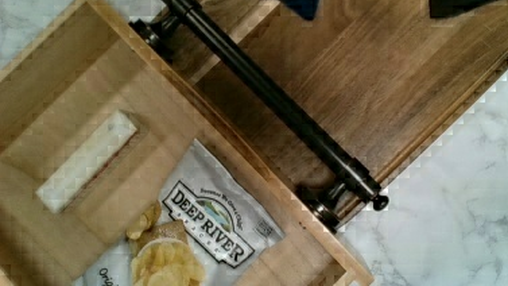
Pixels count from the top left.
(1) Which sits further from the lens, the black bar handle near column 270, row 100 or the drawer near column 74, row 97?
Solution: The drawer, I'd say.
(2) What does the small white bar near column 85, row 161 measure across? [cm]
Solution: I'd say 2.8 cm.
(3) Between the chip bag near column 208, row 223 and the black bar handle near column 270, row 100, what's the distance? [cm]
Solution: roughly 13.0 cm
